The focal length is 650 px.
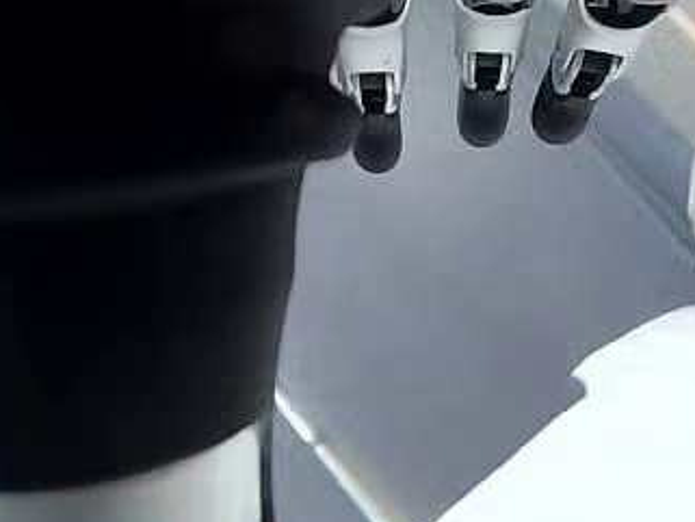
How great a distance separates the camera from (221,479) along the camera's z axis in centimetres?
6.7

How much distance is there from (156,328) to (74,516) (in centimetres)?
1.9

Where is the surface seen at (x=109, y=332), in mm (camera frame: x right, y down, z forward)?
(-19, 6, 56)

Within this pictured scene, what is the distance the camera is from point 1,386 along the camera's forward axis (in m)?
0.056

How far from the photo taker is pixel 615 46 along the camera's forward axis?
5.60 inches

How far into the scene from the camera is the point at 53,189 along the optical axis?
5.0 cm

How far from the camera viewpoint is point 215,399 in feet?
0.210

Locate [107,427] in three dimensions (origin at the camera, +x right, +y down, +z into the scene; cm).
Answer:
(-2.1, 1.4, 5.9)

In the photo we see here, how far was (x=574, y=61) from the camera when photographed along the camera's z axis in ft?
0.506

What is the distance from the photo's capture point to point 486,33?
0.505 feet

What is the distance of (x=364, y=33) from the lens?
0.145 m

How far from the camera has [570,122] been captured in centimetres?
18.0

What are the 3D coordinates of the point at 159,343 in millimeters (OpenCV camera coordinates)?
(-16, 7, 59)
